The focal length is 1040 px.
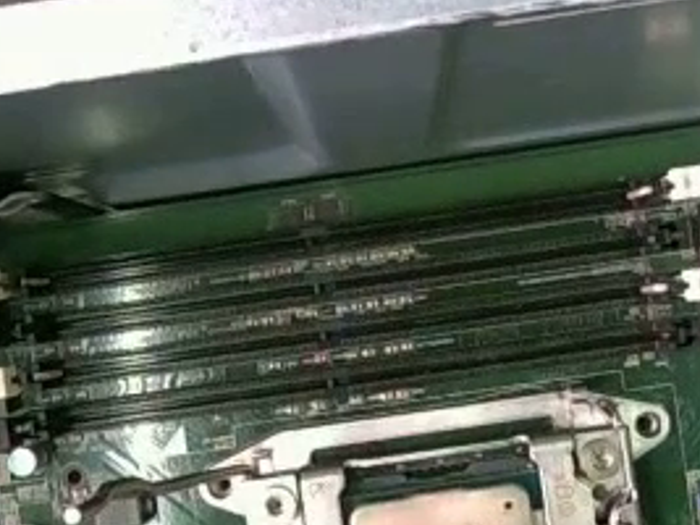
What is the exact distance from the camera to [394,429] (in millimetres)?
224

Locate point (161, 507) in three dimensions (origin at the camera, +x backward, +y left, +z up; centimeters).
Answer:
(-22.8, 4.1, -5.4)

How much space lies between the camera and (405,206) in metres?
0.226

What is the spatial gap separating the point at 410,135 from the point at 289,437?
0.075 meters

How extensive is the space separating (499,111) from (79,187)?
0.089m

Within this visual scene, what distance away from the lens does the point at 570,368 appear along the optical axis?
224 mm

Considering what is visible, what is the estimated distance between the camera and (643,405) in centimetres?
22.2

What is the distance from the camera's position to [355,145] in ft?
0.633

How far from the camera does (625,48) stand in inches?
5.61

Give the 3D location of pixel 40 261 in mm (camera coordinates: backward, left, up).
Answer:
(-229, 68, 0)

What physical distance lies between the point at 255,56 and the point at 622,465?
162 mm

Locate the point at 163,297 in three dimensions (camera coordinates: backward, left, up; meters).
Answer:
(-0.228, 0.041, -0.008)

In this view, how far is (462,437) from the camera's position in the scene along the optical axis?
0.224 metres

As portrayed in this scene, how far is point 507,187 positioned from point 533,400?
0.152 ft

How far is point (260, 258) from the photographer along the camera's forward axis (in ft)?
0.745

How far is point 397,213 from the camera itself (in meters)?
0.226

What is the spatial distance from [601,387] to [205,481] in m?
0.088
